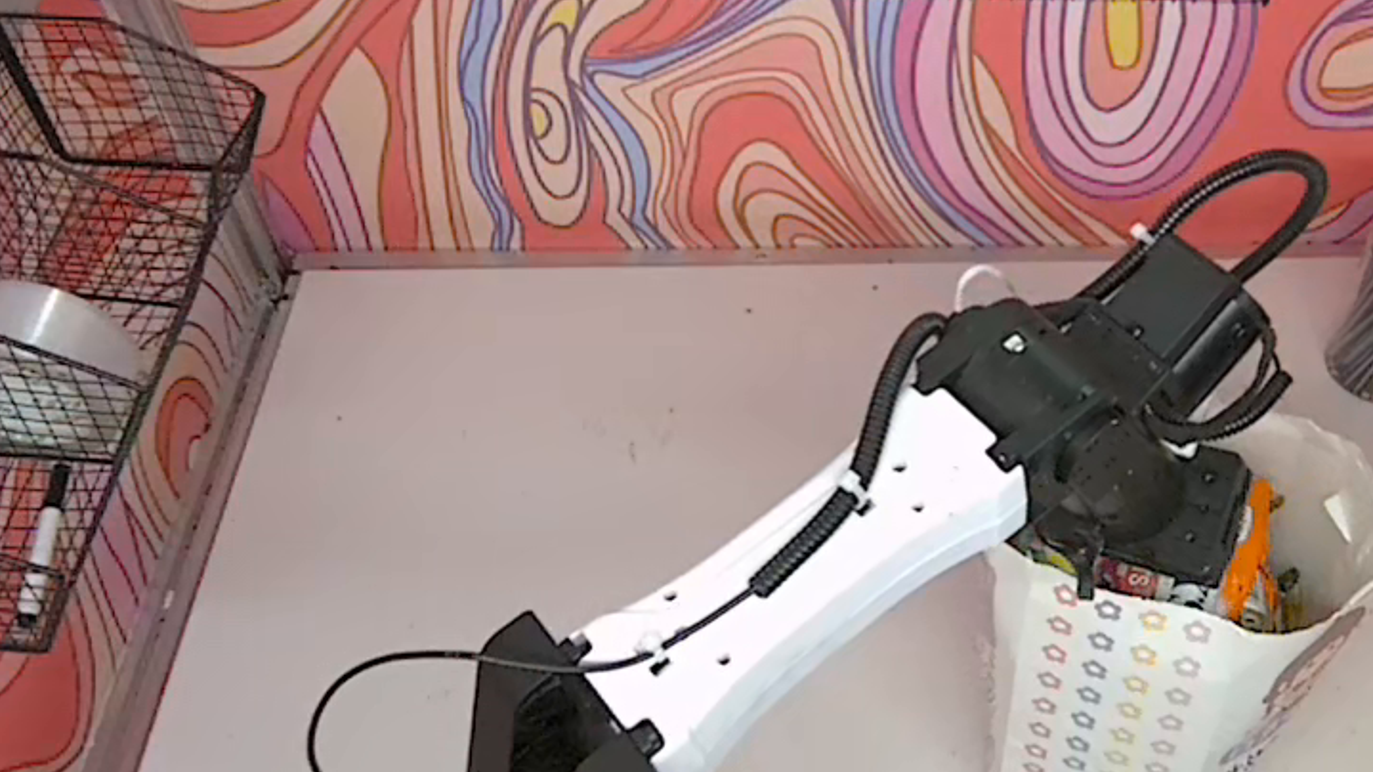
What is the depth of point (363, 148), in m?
1.176
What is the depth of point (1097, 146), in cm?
120.9
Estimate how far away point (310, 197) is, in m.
1.223
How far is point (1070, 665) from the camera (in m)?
0.753
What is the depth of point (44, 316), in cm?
75.3
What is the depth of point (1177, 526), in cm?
70.6
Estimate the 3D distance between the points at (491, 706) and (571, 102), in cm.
74.0
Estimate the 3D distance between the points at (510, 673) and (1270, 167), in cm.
38.9
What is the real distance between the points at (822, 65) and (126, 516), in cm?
63.6
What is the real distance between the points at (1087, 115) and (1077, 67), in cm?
5.0
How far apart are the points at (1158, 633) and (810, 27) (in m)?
0.610
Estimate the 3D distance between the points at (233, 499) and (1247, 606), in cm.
76.1
